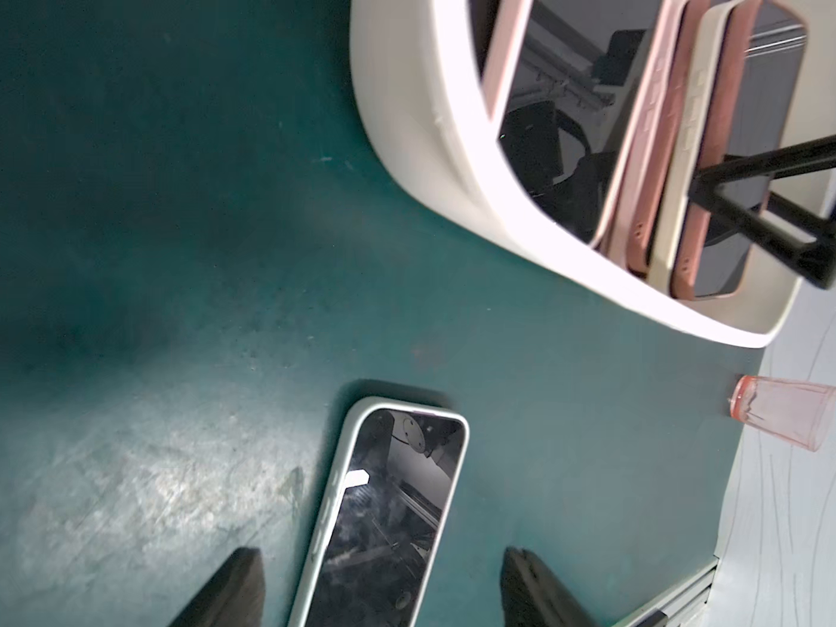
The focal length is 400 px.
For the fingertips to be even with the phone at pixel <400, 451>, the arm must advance 8.6cm.
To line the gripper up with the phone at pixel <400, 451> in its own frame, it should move 0.7cm to the right and 3.8cm down.
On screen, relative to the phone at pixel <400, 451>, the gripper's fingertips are lower.
